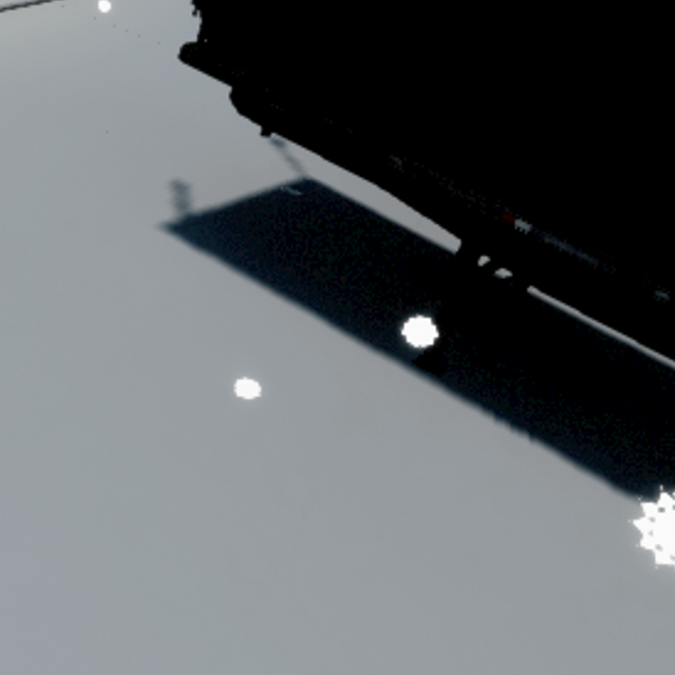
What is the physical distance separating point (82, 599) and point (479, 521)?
2362mm

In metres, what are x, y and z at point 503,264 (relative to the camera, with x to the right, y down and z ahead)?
(1.25, -0.50, 5.81)

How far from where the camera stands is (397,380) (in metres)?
5.92

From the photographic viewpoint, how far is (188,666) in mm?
3618

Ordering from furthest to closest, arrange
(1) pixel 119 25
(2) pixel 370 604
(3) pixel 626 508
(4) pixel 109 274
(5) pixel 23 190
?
(1) pixel 119 25 > (5) pixel 23 190 > (4) pixel 109 274 > (3) pixel 626 508 > (2) pixel 370 604

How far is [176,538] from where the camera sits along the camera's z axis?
167 inches

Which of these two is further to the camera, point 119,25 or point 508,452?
point 119,25

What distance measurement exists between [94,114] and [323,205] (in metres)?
2.53

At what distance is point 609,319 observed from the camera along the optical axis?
550 cm

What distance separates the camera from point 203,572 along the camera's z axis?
4.08m

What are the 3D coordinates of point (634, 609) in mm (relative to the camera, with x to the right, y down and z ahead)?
(1809, 1661, 4448)

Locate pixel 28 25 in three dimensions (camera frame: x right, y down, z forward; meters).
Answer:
(-3.56, -3.57, 10.33)

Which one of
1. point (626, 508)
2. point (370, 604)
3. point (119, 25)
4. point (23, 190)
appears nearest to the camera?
point (370, 604)

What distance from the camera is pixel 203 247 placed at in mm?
6927

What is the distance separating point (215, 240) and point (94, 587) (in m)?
3.78

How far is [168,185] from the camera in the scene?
7.71 m

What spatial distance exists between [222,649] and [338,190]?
5.73 metres

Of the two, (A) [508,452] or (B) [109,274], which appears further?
(B) [109,274]

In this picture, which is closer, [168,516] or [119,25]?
[168,516]

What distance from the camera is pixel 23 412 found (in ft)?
15.8

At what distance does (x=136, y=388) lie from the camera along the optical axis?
5217 mm

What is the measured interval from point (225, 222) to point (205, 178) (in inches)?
34.1

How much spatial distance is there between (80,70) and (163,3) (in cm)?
358
